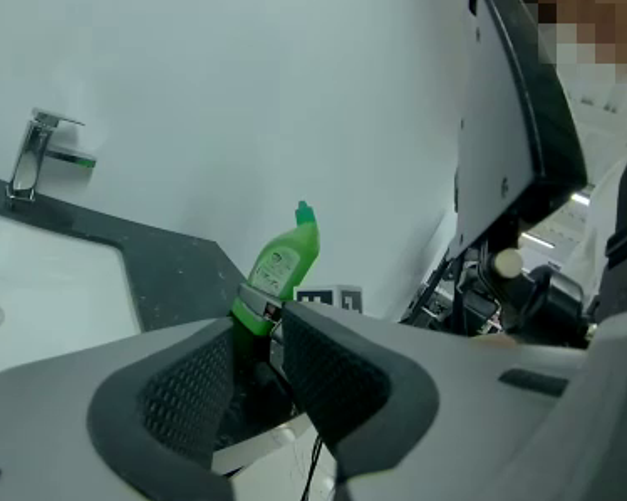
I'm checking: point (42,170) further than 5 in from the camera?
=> Yes.
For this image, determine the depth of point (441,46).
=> 46.1 in.
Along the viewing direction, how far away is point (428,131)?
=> 58.3 in.
